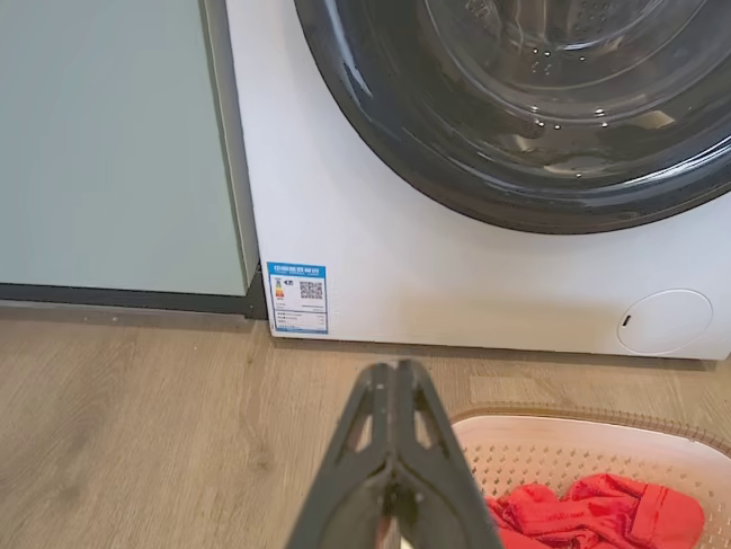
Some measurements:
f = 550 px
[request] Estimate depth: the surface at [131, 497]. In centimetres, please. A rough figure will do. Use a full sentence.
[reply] From the viewpoint of this photo, the surface at [131, 497] is 58 cm away.
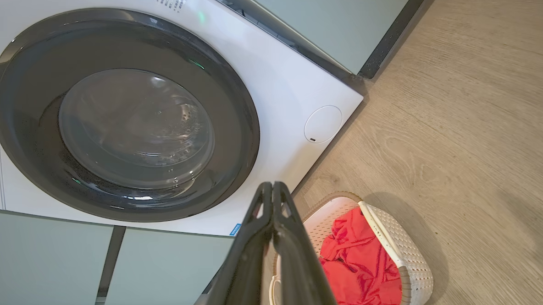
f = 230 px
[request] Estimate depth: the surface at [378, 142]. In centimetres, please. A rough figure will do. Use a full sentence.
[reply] From the viewpoint of this photo, the surface at [378, 142] is 56 cm away.
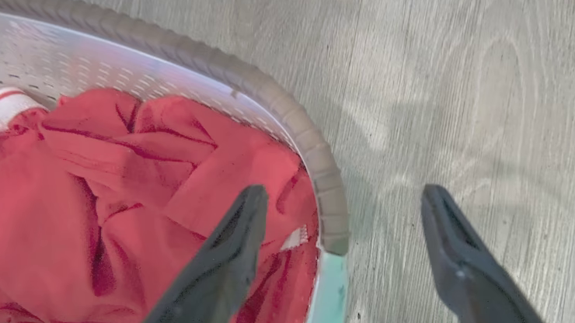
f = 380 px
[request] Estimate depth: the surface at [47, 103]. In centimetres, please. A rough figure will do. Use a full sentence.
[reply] From the viewpoint of this photo, the surface at [47, 103] is 29 cm away.
